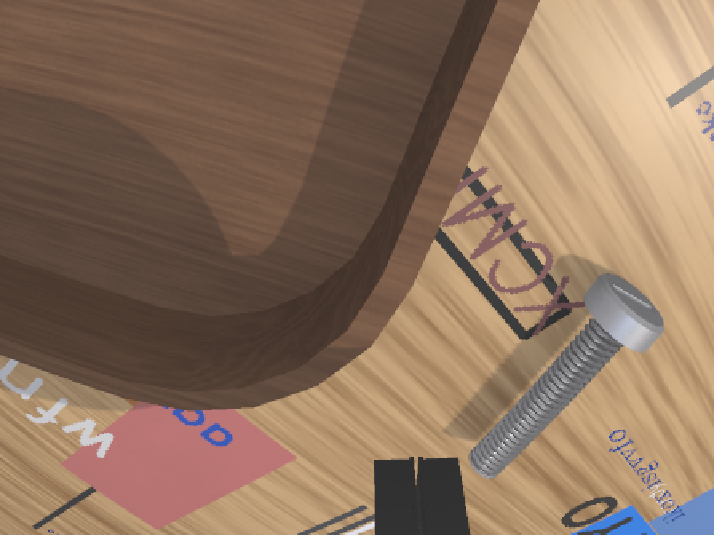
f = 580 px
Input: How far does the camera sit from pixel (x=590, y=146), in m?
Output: About 0.109m.
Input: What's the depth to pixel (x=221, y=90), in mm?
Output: About 104mm from the camera.
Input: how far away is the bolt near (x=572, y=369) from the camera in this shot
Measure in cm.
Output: Roughly 12.3cm from the viewpoint.
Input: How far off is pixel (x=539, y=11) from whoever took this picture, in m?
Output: Around 0.097m.
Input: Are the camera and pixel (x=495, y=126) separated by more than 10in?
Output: No.
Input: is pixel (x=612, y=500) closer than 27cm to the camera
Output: Yes.
